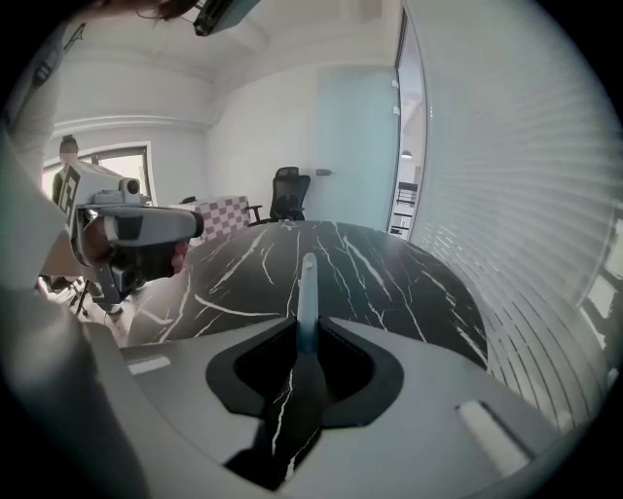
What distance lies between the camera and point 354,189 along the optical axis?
1.65 metres

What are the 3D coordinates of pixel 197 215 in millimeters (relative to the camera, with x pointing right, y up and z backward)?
(-105, 27, -112)

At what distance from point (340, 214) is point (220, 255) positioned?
161.8 centimetres

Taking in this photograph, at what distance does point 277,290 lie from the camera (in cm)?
27.8

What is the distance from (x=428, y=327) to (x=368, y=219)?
5.553 ft

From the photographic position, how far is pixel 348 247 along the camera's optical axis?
1.505 feet

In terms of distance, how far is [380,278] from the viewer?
30.9 centimetres

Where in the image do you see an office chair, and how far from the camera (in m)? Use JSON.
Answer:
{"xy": [287, 195], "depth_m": 1.835}

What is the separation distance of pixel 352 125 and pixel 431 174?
52.34 inches

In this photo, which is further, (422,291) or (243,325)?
(422,291)

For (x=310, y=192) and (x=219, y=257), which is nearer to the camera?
(x=219, y=257)

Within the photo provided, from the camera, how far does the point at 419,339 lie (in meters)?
0.17

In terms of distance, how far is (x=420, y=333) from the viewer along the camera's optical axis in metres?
0.18

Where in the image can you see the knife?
(307, 288)

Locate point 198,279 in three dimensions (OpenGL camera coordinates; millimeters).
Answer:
(-272, -79, -293)

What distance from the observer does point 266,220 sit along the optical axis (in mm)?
1803

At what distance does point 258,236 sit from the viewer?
541mm

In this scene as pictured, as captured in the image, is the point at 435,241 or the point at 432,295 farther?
the point at 435,241

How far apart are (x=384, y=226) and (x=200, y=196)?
325.4cm
